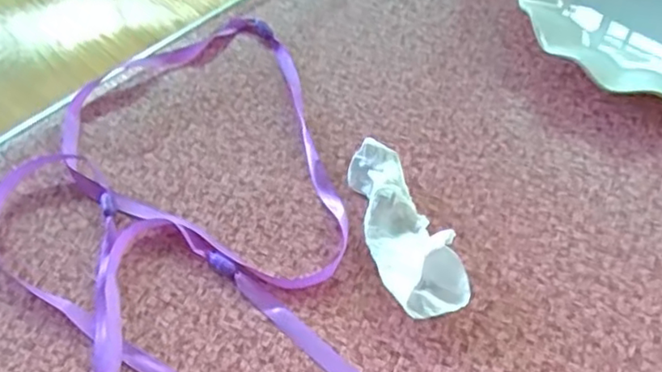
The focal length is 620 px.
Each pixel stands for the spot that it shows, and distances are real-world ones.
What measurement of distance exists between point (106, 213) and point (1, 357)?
0.09 meters

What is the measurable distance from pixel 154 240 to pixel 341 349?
0.398ft

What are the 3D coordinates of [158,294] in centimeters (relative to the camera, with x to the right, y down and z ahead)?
(-9.2, 5.8, 32.9)

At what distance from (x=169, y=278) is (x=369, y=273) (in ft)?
0.35

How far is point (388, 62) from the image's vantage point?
0.42m

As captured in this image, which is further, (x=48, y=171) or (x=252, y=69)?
(x=252, y=69)

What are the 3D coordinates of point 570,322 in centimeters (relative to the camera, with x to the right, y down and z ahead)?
(12.1, 6.9, 31.3)

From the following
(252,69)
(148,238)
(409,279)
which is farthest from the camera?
(252,69)

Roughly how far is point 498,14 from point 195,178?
24.7cm

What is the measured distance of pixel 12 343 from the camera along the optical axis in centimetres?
31.6

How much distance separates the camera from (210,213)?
14.08 inches

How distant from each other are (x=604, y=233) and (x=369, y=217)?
0.13m

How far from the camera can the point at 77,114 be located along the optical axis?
0.40m

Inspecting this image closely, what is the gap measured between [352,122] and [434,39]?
0.311 feet

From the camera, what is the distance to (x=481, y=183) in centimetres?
36.5

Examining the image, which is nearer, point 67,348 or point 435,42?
point 67,348

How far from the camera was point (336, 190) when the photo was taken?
36.2cm

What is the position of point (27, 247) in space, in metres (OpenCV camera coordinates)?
(-0.169, 0.034, 0.345)

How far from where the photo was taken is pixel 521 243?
13.41 inches

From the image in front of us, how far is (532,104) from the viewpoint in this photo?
1.305 ft

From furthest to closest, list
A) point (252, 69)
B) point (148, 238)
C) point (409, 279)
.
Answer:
point (252, 69) → point (148, 238) → point (409, 279)

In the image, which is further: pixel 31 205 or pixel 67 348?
pixel 31 205

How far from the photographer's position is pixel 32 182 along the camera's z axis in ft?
1.21
